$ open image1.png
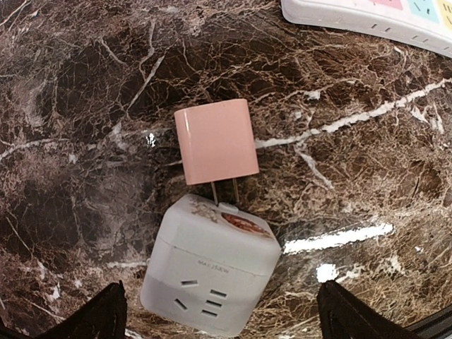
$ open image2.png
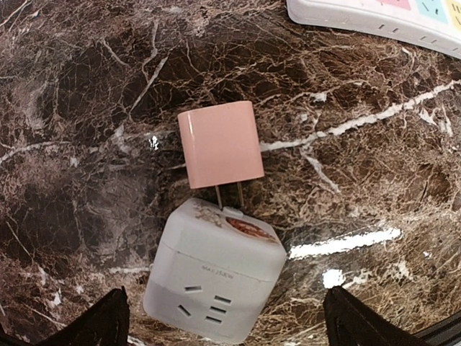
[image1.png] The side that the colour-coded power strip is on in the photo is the right.
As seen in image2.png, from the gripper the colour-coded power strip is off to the right.
